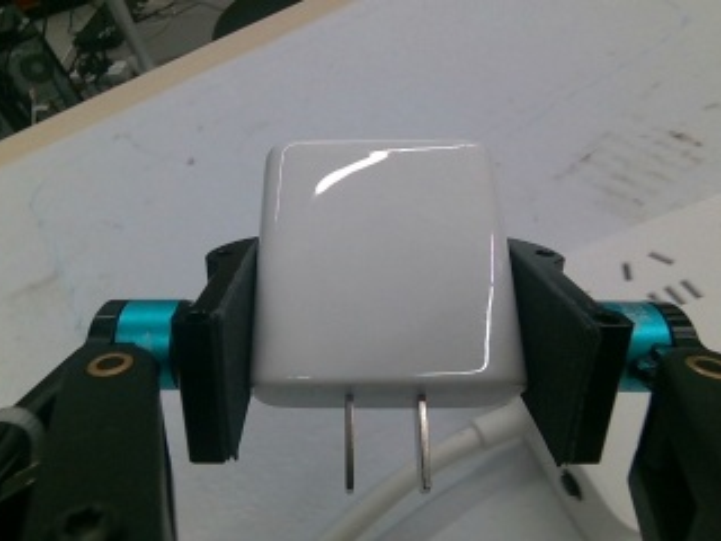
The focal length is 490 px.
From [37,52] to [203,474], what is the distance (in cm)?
153.9

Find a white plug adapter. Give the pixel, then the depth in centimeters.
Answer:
[377,271], 9.7 centimeters

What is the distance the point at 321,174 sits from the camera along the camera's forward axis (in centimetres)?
10.9

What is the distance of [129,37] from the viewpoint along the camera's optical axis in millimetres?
1510

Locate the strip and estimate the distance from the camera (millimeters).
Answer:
(715, 258), 174 millimeters

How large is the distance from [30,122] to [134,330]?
5.091 feet

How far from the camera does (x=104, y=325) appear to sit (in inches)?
3.27

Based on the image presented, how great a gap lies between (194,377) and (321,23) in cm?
36.4

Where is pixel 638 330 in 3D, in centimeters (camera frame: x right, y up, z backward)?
(4.6, -1.0, -8.2)

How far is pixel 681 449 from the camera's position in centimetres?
6.4

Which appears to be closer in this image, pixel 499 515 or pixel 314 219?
pixel 314 219

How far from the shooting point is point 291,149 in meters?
0.114

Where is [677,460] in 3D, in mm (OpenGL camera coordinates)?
(42, -26, -67)

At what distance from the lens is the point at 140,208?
0.271 metres

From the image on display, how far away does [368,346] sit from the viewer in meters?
0.092

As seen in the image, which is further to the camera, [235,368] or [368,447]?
[368,447]

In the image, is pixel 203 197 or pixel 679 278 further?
pixel 203 197

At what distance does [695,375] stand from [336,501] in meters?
0.128

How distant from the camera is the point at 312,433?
0.182 metres
